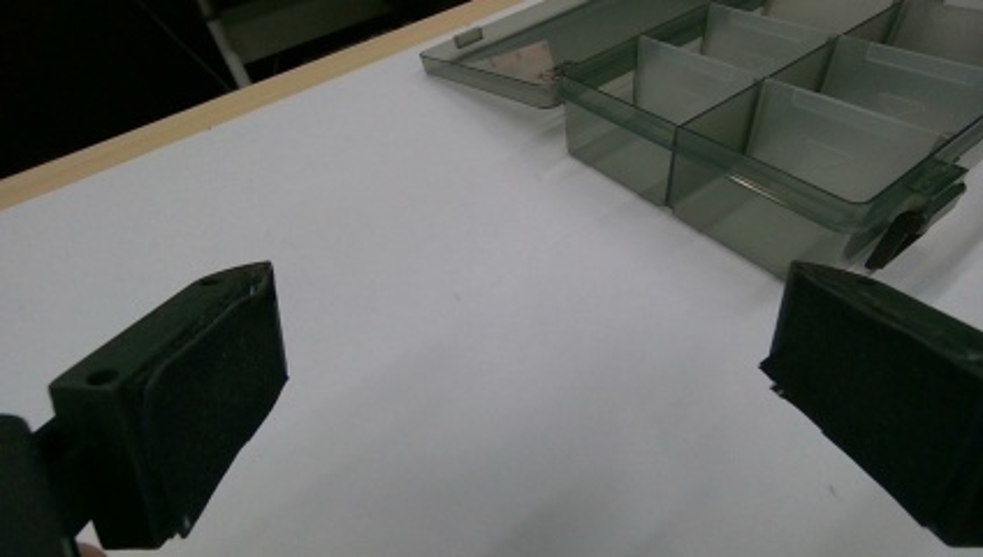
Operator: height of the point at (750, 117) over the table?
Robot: 2.8 cm
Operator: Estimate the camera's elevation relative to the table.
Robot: 14.4 cm
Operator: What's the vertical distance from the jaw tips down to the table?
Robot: 6.0 cm
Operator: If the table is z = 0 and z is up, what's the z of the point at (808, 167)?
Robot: 1.5 cm
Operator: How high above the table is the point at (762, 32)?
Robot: 3.6 cm
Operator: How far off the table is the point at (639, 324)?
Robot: 0.0 cm
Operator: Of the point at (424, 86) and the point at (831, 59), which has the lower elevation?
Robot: the point at (424, 86)
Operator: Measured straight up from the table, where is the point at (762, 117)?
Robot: 2.8 cm
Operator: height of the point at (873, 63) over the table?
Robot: 3.6 cm
